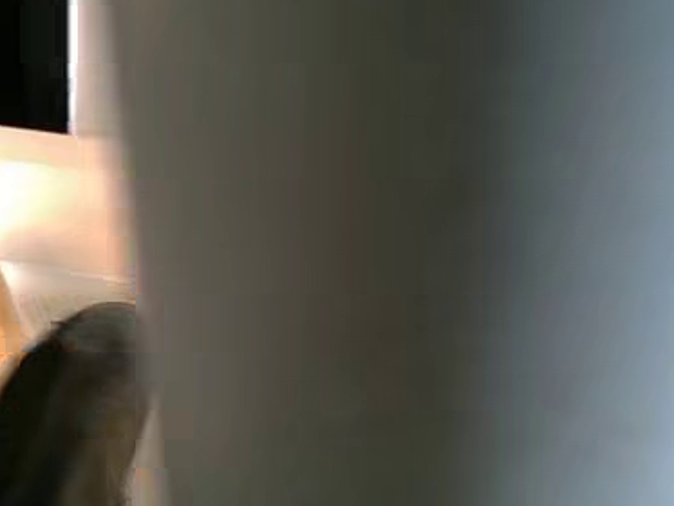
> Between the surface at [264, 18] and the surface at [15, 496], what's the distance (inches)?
1.8 inches.
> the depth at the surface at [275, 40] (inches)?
2.0 inches.
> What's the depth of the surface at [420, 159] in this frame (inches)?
2.1 inches.
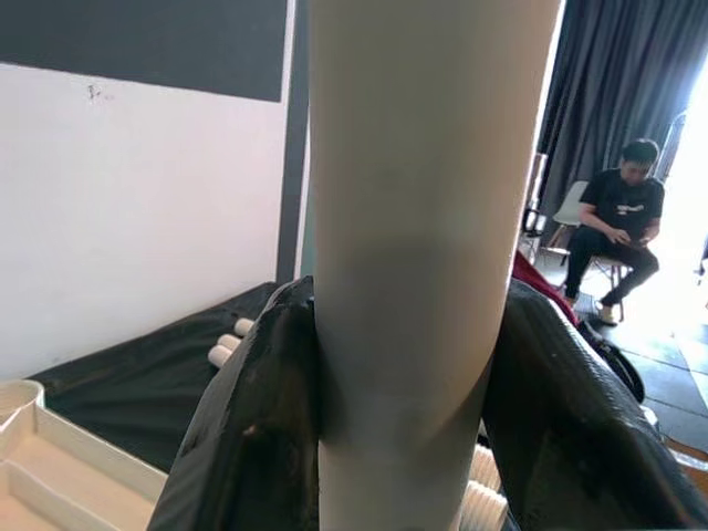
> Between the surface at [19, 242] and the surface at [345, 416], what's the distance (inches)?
22.5 inches.
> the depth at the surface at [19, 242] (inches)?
19.4 inches.
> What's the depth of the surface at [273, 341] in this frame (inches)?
2.7 inches.
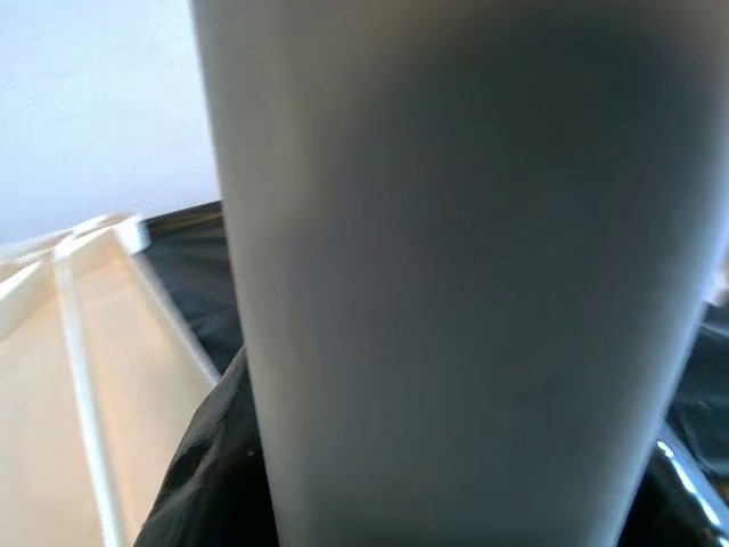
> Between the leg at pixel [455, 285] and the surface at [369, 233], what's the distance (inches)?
0.4 inches.
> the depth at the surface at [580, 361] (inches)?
2.1 inches.
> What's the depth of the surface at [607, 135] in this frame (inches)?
1.8 inches.
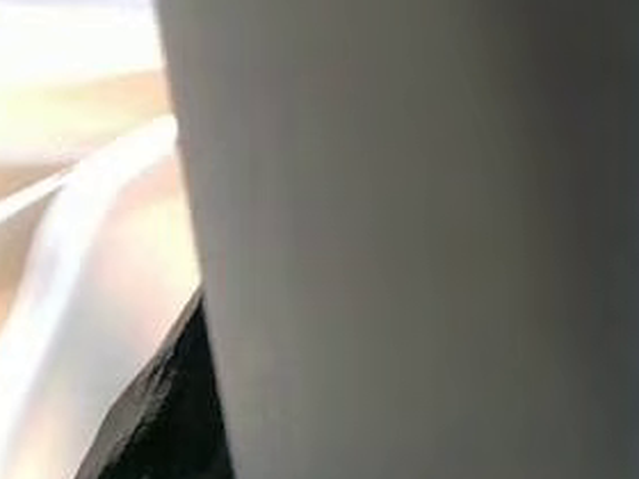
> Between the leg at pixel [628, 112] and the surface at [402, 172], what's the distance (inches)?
0.5 inches.
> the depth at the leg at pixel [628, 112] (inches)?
1.9 inches.
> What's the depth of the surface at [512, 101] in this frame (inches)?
1.9 inches.
